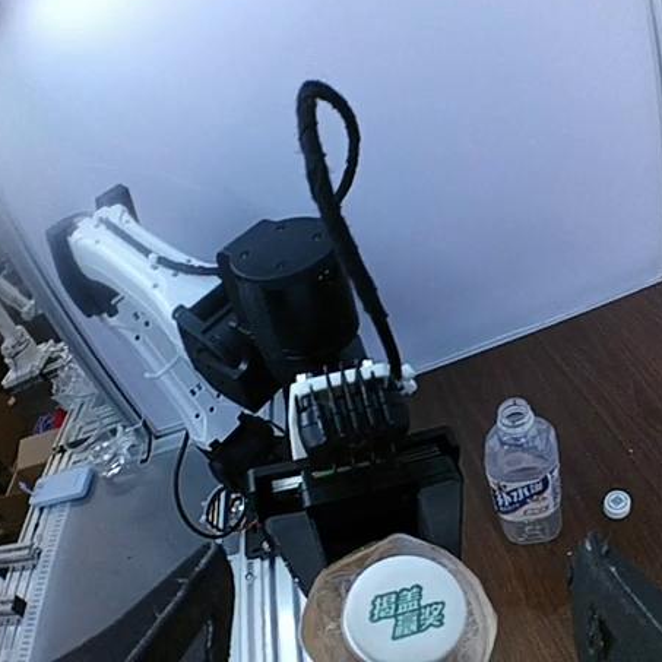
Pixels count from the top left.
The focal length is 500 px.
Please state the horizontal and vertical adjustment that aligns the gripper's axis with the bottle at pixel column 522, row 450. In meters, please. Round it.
Right: 0.11 meters, then down: 0.18 meters.
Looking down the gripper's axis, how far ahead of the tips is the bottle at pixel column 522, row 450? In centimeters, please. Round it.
Around 25 centimeters.
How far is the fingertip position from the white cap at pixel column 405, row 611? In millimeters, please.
Around 20 millimeters.
